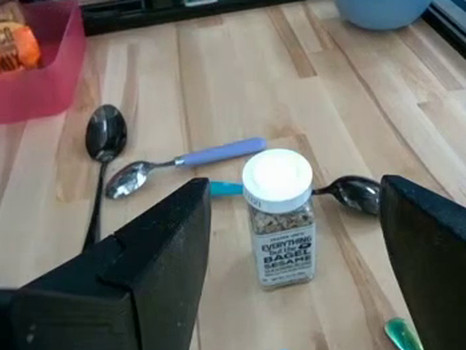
Q: camera to the white-capped jar distance pls
1. 4.5 centimetres
2. 8.2 centimetres
3. 27.5 centimetres
4. 15.0 centimetres
A: 3. 27.5 centimetres
Q: I need the width of the white-capped jar.
1. 4.2 centimetres
2. 6.9 centimetres
3. 11.3 centimetres
4. 2.5 centimetres
A: 1. 4.2 centimetres
